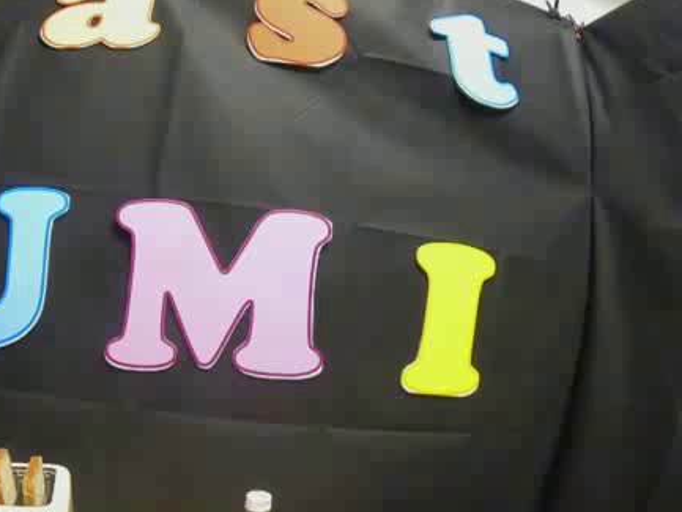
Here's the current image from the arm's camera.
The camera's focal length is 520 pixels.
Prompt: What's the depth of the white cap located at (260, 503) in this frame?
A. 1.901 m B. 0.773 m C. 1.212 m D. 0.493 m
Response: D

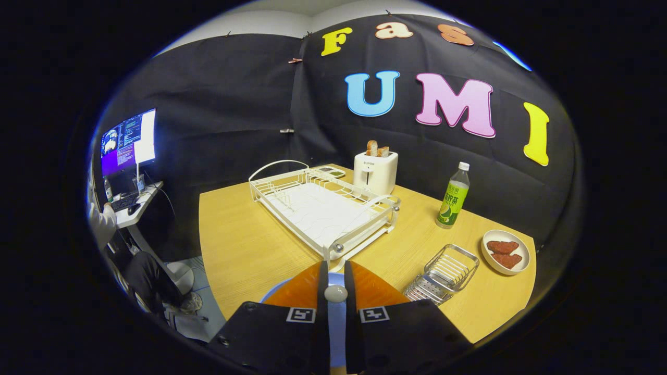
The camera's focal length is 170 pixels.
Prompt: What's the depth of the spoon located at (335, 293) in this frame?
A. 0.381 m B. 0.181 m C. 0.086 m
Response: C

